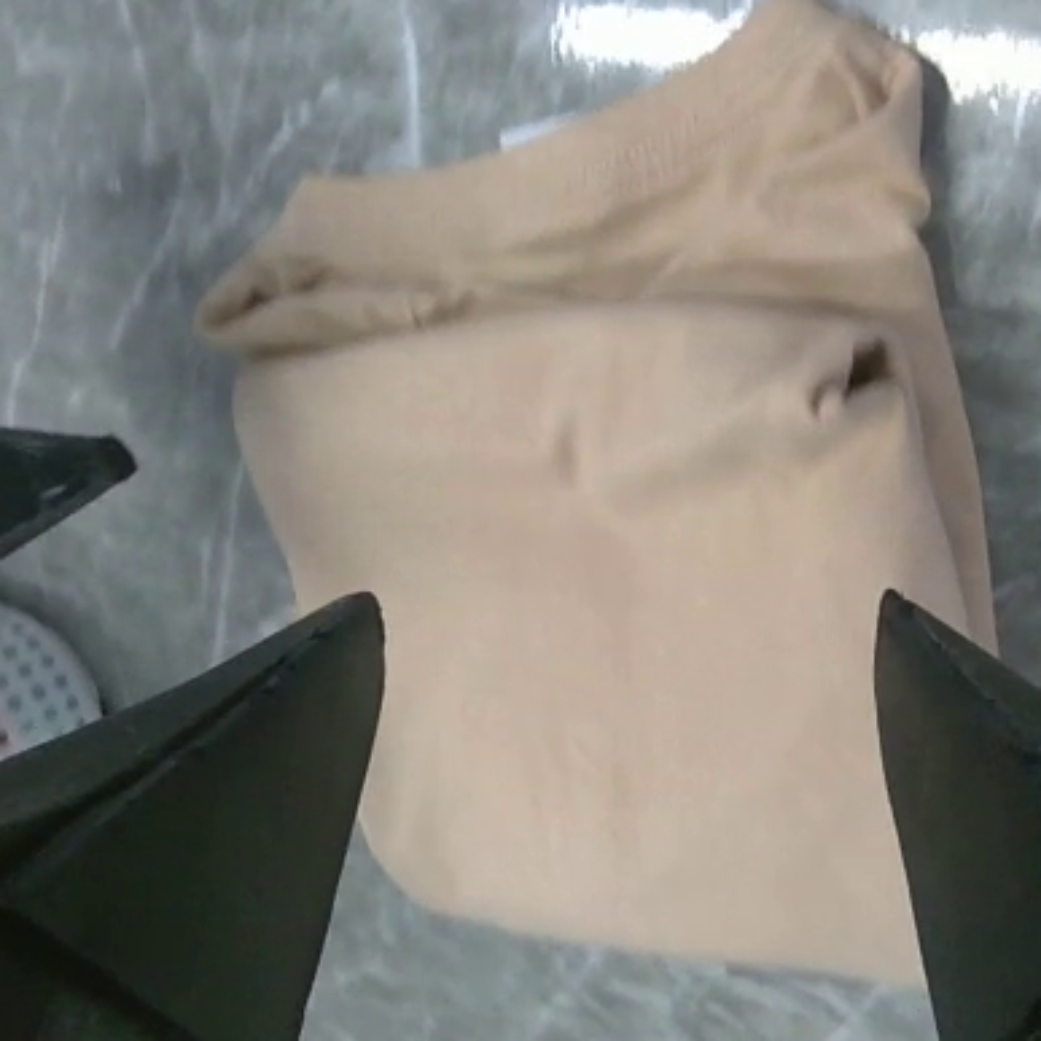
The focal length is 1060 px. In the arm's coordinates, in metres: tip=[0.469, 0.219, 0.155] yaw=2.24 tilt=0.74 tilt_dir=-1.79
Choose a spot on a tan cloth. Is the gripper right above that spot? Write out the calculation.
Tan cloth: pixel (601, 396)
Where the gripper would land: (859, 454)
Gap right in the picture ≈ -0.065 m
Gap up in the picture ≈ 0.004 m
Picture right, in the arm's axes = (cos(yaw), sin(yaw)) = (cos(2.24), sin(2.24)) = (-0.620, 0.784)
Picture up, in the arm's axes = (-sin(yaw), cos(yaw)) = (-0.784, -0.620)
Move = gap right × picture right + gap up × picture up = -0.065 × (-0.620, 0.784) + 0.004 × (-0.784, -0.620) = (0.037, -0.053) m
Goal = tip + move = (0.469, 0.219) + (0.037, -0.053) = (0.506, 0.166) m
Distance to move = √(0.037² + (-0.053)²) = 0.065 m
Lined up (within 0.02 m)? 0.065 ≥ 0.02, so no
